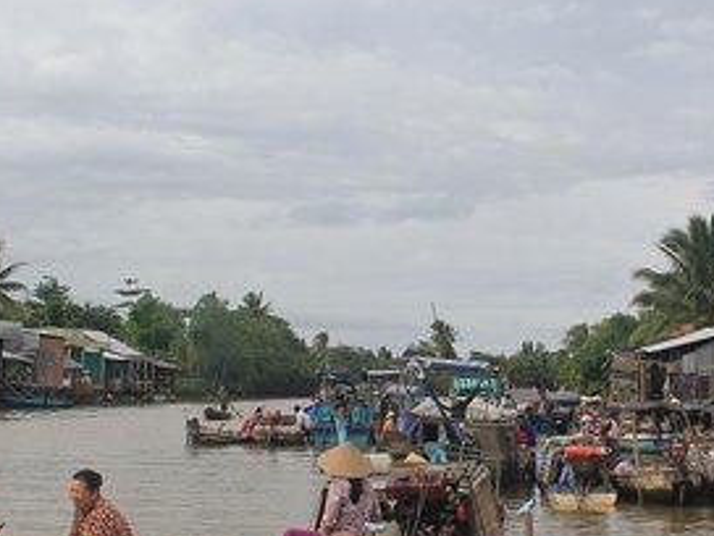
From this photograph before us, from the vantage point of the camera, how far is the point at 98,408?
60298 millimetres

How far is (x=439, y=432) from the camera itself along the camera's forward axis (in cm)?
2222

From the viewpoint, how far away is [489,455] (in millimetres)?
20682

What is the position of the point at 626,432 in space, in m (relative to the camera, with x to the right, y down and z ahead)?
(5.81, 3.54, 26.84)

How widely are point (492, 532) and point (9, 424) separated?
32.8 metres

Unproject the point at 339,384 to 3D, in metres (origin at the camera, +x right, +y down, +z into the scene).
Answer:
(-0.40, 2.90, 31.43)

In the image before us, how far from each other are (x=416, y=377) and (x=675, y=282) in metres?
23.8

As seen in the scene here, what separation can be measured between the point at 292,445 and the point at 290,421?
2.30ft

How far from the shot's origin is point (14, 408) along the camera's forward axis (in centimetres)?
5428

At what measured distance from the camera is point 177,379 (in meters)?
79.3

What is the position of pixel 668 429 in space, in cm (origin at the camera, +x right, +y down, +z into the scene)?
(665, 345, 2651)

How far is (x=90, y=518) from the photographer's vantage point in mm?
8030

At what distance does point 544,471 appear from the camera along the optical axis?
23143 millimetres

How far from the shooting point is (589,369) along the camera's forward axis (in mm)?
52573

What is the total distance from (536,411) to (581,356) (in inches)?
1003

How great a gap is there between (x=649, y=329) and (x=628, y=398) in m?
9.87

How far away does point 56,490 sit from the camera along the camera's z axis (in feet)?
75.1

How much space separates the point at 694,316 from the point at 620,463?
24386 mm
